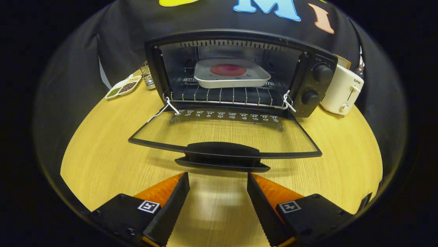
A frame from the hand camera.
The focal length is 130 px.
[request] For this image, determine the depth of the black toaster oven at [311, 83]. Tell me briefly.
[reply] Somewhere near 172 millimetres.
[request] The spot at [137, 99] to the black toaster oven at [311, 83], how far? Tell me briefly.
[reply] About 462 millimetres apart.
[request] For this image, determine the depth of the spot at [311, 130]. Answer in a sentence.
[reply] The spot at [311, 130] sits about 226 millimetres away.
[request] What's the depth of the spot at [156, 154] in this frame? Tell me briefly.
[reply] Looks like 202 millimetres.
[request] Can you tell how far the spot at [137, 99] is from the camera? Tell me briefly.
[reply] Estimated at 332 millimetres.
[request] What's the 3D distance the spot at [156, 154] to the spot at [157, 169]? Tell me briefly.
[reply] About 35 millimetres, straight-line.
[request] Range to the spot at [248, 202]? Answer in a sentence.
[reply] The camera is 141 millimetres from the spot at [248, 202].
